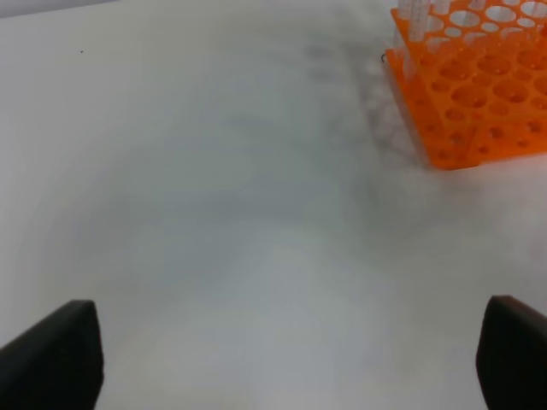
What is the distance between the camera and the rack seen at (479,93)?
approx. 411 millimetres

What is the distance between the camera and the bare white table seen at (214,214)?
approx. 406 millimetres

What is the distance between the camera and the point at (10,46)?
approx. 545 millimetres

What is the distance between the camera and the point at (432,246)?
approx. 388 millimetres

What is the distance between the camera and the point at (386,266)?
approx. 377 millimetres

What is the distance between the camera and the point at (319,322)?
approx. 350 millimetres

